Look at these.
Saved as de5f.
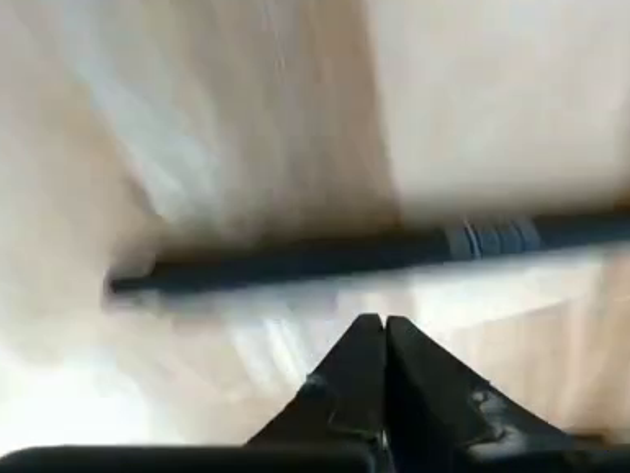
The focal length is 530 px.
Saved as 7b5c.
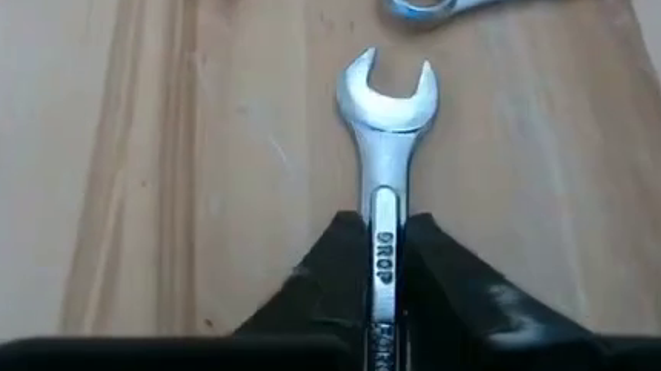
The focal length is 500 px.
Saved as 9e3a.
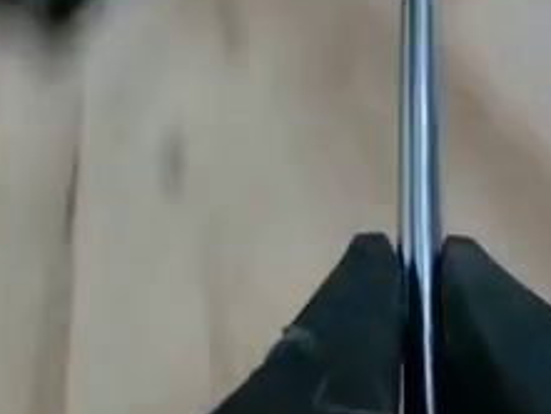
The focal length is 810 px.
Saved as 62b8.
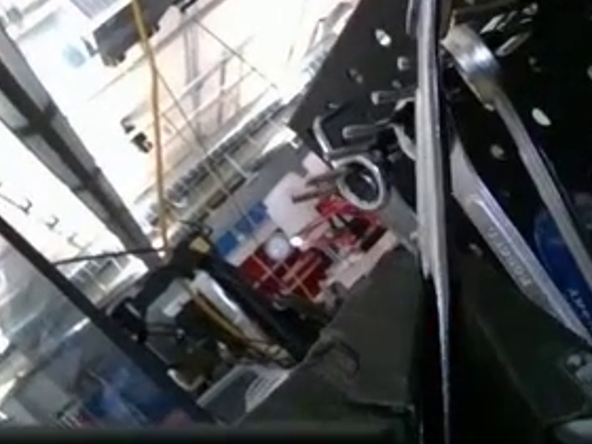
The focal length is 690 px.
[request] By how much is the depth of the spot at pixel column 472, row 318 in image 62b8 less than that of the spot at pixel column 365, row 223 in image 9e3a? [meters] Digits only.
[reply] 0.187
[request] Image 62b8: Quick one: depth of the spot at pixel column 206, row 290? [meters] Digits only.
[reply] 1.507
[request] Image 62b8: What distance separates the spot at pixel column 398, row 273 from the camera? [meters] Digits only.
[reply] 0.094
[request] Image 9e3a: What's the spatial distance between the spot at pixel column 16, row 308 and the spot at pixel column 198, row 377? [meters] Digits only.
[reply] 0.074
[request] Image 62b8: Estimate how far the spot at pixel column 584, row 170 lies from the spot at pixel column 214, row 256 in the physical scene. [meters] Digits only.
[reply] 1.276
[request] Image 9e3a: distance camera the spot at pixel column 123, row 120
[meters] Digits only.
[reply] 0.356
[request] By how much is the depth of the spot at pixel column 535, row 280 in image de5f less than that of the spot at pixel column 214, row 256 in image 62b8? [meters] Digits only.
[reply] 1.306
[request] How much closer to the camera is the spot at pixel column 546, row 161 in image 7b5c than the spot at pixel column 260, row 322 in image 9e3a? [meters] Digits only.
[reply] 0.158
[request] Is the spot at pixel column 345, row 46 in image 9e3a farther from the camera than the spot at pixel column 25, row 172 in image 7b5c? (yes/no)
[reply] yes
